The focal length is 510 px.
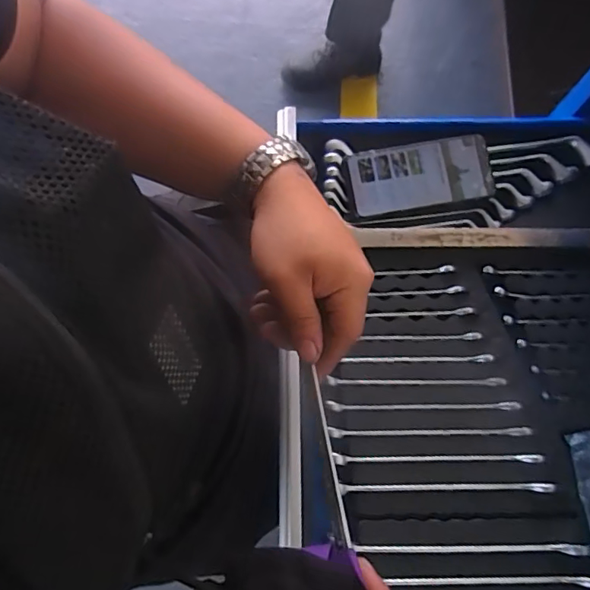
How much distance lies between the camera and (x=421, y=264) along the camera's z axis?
0.56m

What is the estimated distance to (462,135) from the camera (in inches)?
22.91

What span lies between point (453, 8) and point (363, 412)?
151.6cm

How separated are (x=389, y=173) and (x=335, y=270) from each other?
293 millimetres

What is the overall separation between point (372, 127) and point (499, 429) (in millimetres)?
361

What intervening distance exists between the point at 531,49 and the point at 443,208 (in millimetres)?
685

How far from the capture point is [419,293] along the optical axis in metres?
0.56

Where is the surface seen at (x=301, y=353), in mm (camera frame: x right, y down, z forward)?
(4, 39, 338)

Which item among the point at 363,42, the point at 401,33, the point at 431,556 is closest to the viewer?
the point at 431,556

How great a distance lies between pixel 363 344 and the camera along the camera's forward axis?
1.790 ft

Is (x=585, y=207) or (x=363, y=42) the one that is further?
(x=363, y=42)

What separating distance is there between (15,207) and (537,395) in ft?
1.69

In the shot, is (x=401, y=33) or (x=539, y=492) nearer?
(x=539, y=492)

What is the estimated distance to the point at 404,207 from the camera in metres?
0.57

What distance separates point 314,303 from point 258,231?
0.200 feet

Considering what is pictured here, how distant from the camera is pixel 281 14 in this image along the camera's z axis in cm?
158.0

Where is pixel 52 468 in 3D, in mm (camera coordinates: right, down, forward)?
(-96, 69, 201)

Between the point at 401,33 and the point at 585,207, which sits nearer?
the point at 585,207

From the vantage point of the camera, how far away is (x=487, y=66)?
142.2 centimetres

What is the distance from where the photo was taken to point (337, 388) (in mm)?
532

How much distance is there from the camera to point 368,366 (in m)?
0.54

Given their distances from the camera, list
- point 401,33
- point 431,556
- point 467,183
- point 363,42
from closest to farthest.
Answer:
point 431,556, point 467,183, point 363,42, point 401,33

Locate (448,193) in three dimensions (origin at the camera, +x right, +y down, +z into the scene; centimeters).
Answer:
(17.2, -11.4, 56.8)
